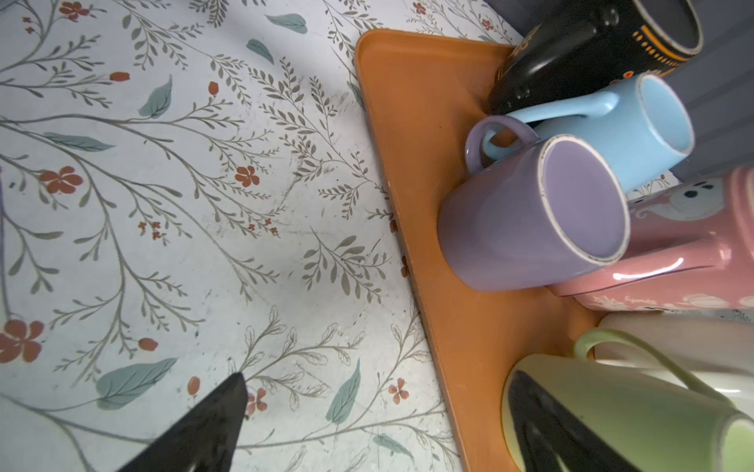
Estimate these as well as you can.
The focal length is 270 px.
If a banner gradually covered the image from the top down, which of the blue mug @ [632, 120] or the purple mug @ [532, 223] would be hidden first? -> The blue mug.
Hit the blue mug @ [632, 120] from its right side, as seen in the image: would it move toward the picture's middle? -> Yes.
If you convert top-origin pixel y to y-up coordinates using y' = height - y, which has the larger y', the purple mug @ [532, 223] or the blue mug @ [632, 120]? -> The blue mug.
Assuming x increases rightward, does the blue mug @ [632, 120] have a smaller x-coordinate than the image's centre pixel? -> No.
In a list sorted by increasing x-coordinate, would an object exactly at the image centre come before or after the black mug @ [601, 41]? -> Before.
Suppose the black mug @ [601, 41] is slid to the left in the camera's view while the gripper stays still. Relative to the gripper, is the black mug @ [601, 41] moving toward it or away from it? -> Toward it.
